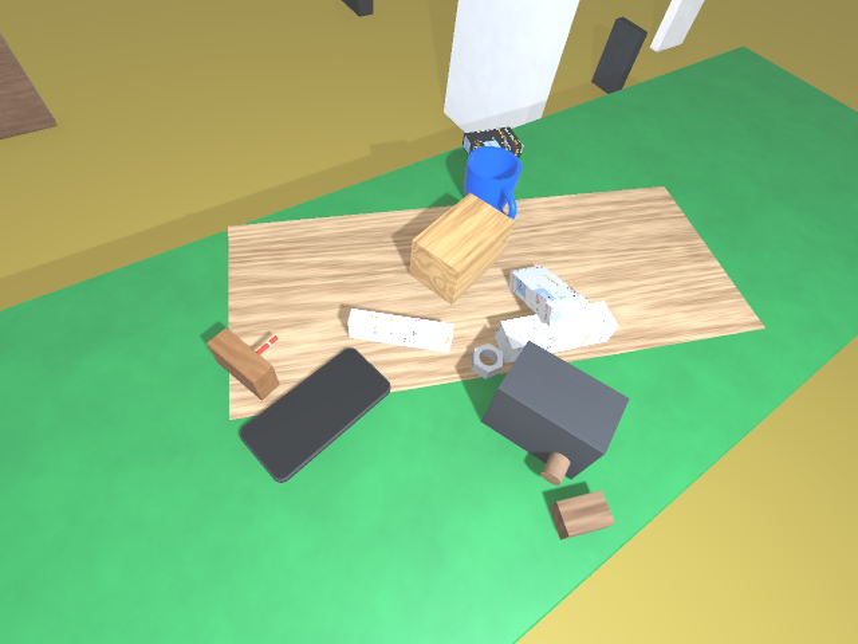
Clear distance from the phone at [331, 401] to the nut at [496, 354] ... 9.3 cm
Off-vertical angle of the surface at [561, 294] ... 63°
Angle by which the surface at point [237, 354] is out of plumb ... 90°
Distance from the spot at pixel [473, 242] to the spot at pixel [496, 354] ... 13.5 cm
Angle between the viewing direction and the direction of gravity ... 34°
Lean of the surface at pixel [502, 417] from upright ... 0°
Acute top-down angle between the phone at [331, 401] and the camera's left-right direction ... 46°
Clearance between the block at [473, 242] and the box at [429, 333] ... 5.0 cm
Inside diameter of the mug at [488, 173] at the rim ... 6.4 cm
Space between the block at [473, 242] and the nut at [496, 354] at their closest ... 7.2 cm
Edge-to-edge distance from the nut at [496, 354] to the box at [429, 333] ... 2.7 cm
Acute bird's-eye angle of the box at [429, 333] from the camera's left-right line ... 7°
